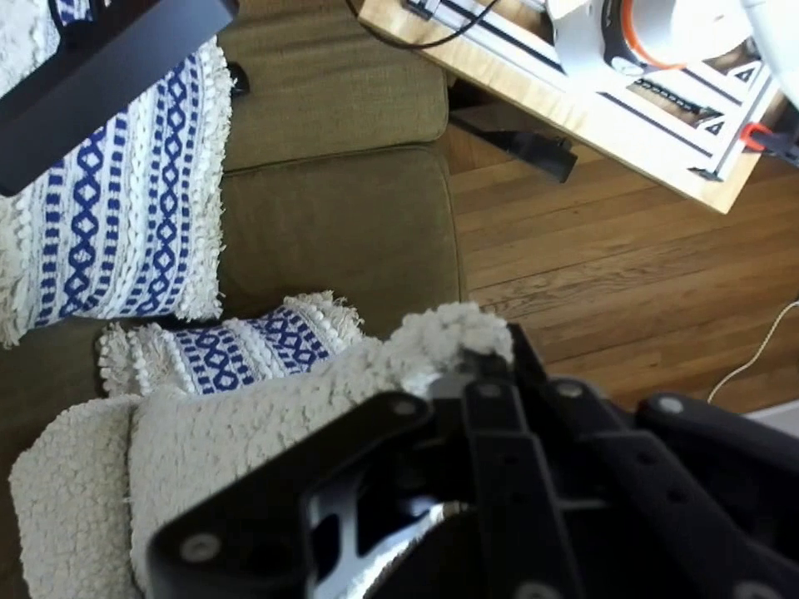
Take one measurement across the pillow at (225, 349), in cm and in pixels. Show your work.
True size: about 41.7 cm
Edges: (101, 369), (359, 328)
Apparent size = sqrt((359 - 101)^2 + (369 - 328)^2) = 261 px
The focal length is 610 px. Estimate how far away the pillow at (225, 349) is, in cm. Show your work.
Depth = focal length * true size / apparent size = 610 * 41.7 / 261 = 97.5 cm
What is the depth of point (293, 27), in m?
1.015
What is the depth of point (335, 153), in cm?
107.6
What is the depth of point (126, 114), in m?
0.819
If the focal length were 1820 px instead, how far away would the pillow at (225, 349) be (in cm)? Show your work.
Depth = focal length * true size / apparent size = 1820 * 41.7 / 261 = 290.8 cm
